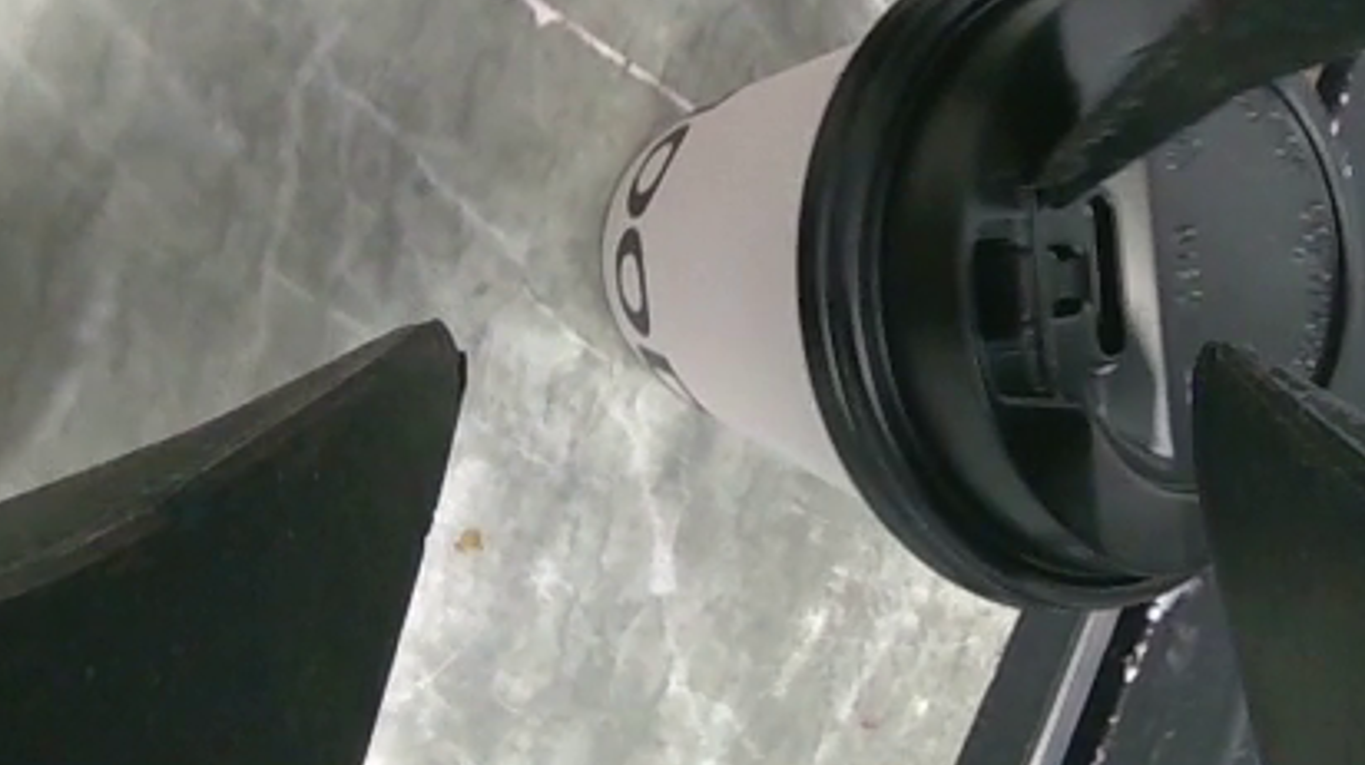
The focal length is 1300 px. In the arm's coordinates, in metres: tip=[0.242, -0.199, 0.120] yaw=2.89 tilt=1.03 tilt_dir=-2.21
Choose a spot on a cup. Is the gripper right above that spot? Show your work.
Cup: pixel (737, 279)
Going straight down, the gripper lands at: (794, 363)
Offset right in the picture ≈ 0.006 m, ignoring height (the point only appears left of the landing spot because of the viewpoint)
Offset up in the picture ≈ 0.009 m
Picture right, in the arm's axes = (cos(yaw), sin(yaw)) = (cos(2.89), sin(2.89)) = (-0.969, 0.249)
Picture up, in the arm's axes = (-sin(yaw), cos(yaw)) = (-0.249, -0.969)
Move = offset right × picture right + offset up × picture up = 0.006 × (-0.969, 0.249) + 0.009 × (-0.249, -0.969) = (-0.008, -0.007) m
Goal = tip + move = (0.242, -0.199) + (-0.008, -0.007) = (0.234, -0.206) m
Distance to move = √((-0.008)² + (-0.007)²) = 0.011 m
Lined up (within 0.02 m)? 0.011 < 0.02, so yes
